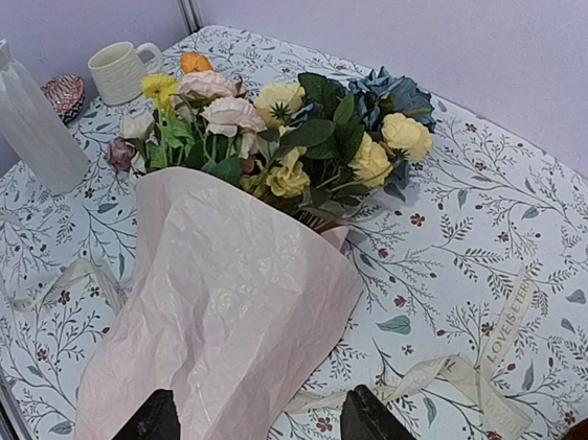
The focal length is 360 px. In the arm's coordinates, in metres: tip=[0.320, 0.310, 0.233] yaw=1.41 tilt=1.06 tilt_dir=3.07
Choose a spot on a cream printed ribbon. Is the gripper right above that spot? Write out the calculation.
Cream printed ribbon: pixel (502, 415)
Going straight down, the gripper lands at: (303, 426)
Gap right in the image ~ 0.181 m
Gap up in the image ~ -0.022 m (measured in the arm's xy plane; from this camera angle, the point appears above the landing spot)
Image right, in the arm's axes = (cos(yaw), sin(yaw)) = (cos(1.41), sin(1.41)) = (0.160, 0.987)
Image up, in the arm's axes = (-sin(yaw), cos(yaw)) = (-0.987, 0.160)
Move = gap right * image right + gap up * image up = 0.181 * (0.160, 0.987) + (-0.022) * (-0.987, 0.160) = (0.051, 0.175) m
Goal = tip + move = (0.320, 0.310) + (0.051, 0.175) = (0.371, 0.485) m
Distance to move = sqrt(0.051**2 + 0.175**2) = 0.182 m
Lined up (within 0.02 m)? 0.182 >= 0.02, so no
